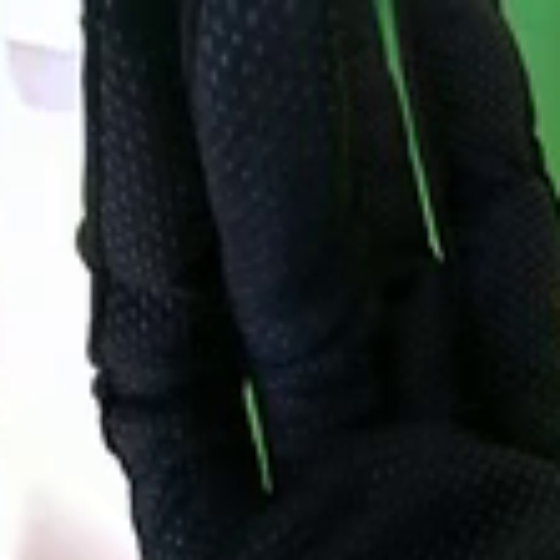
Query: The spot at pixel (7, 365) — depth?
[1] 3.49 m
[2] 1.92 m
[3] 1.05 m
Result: [1] 3.49 m
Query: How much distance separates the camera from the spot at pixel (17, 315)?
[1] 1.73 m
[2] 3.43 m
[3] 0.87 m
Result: [2] 3.43 m
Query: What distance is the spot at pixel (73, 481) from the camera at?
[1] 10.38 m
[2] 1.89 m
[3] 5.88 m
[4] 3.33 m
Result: [4] 3.33 m
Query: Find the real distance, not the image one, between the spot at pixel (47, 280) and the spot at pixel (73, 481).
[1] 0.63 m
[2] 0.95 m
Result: [1] 0.63 m
